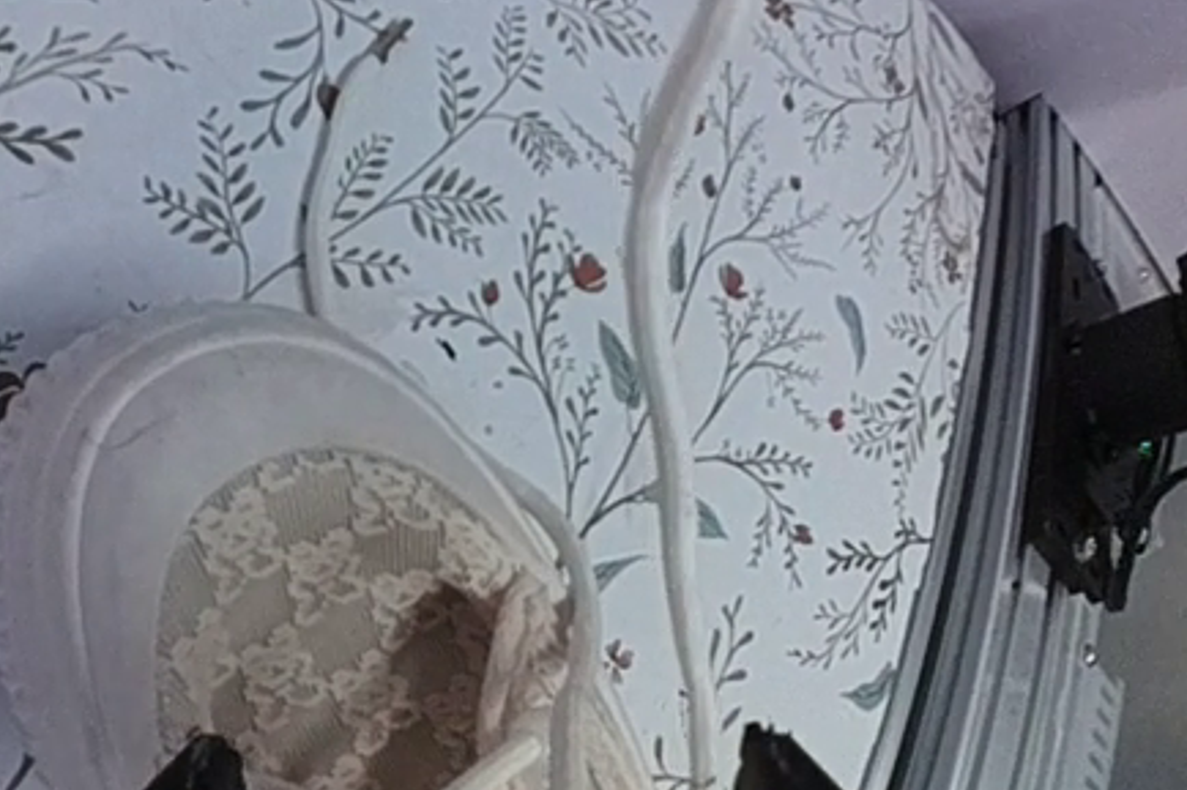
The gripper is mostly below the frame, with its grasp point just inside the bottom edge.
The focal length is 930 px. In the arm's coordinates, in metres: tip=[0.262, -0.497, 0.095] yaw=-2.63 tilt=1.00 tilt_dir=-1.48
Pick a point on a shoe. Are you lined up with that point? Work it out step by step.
Shoe: at (269, 567)
Where the gripper would land if lowered straight down: (313, 757)
Gap right in the picture ≈ -0.012 m
Gap up in the picture ≈ 0.029 m
Picture right, in the arm's axes = (cos(yaw), sin(yaw)) = (cos(-2.63), sin(-2.63)) = (-0.872, -0.490)
Picture up, in the arm's axes = (-sin(yaw), cos(yaw)) = (0.490, -0.872)
Move = gap right · picture right + gap up · picture up = -0.012 · (-0.872, -0.490) + 0.029 · (0.490, -0.872) = (0.025, -0.019) m
Goal = tip + move = (0.262, -0.497) + (0.025, -0.019) = (0.287, -0.516) m
Length of the move = √(0.025² + (-0.019)²) = 0.031 m
Lined up (within 0.02 m)? 0.031 ≥ 0.02, so no
